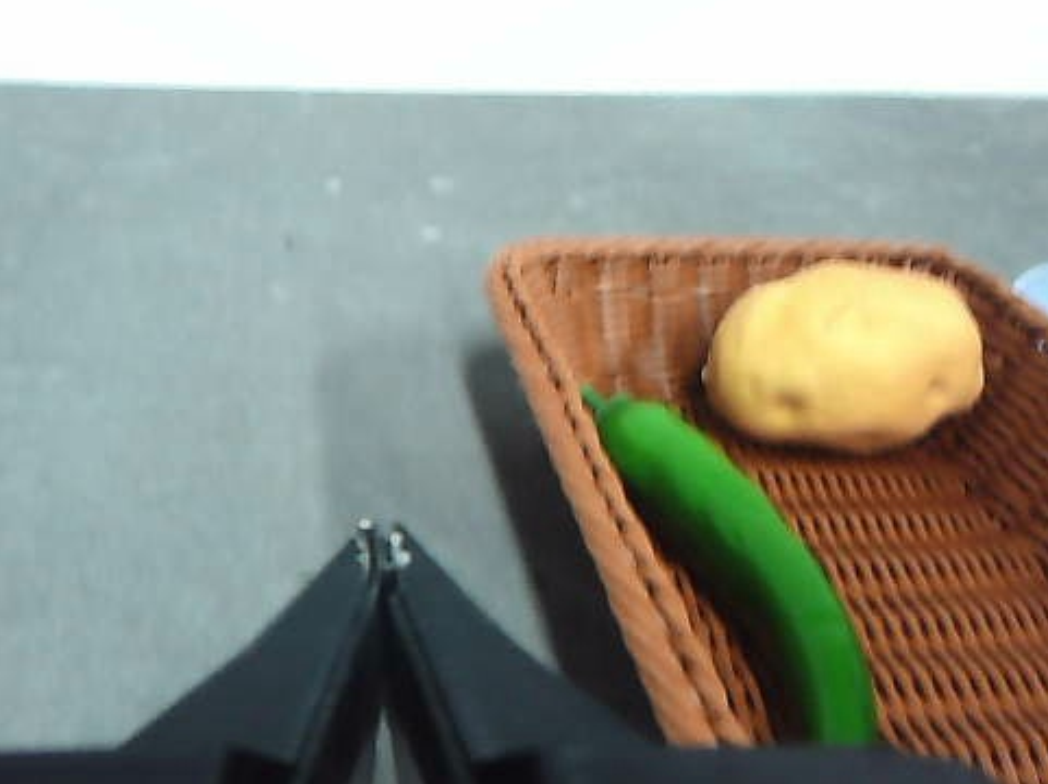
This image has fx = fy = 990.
Pretend the robot grabs the wicker basket at (935, 536) and brings it to the green pepper. Does the gripper carry it left or right in the frame? Answer: left
Considering only width, is the green pepper narrow enough to pass between fingers opened to 20 millimetres? Write 1 for yes and 0 for no. Answer: 0
Does the yellow-brown potato come in narrower than 40 millimetres? Write 1 for yes and 0 for no. Answer: 0
Which direction in the image, down or up, should the green pepper be moved toward the yellow-brown potato? Answer: up
